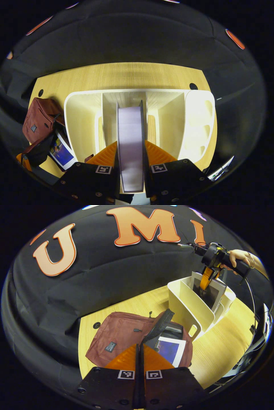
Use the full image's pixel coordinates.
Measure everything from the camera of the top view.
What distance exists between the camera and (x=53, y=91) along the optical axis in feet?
1.07

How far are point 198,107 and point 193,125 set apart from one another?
4.8 cm

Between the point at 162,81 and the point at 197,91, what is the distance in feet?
0.77

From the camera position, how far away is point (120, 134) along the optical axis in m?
0.12

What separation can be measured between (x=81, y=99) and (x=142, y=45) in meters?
0.26

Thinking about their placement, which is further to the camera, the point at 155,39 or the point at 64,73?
the point at 64,73

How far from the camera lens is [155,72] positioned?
0.40 metres

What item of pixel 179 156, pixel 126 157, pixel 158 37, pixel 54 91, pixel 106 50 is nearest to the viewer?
pixel 126 157

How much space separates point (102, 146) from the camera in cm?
28.3

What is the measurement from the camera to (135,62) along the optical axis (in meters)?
0.41

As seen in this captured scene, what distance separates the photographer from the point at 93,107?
233mm

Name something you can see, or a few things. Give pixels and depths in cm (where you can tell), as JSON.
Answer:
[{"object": "blue-covered book", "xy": [60, 151], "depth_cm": 20.6}, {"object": "white bookshelf", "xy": [81, 93], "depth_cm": 14.7}, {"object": "light wooden table", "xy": [121, 75], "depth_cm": 37.9}, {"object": "bag", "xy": [40, 119]}]

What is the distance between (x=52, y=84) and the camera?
1.100 feet

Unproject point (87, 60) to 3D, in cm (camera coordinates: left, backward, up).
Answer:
(20.1, -30.8, 20.2)

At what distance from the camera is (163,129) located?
10.86 inches

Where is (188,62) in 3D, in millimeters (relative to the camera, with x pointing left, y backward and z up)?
(-244, -342, 212)

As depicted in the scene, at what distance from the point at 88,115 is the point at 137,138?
19.5cm

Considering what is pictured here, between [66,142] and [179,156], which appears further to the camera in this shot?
[66,142]
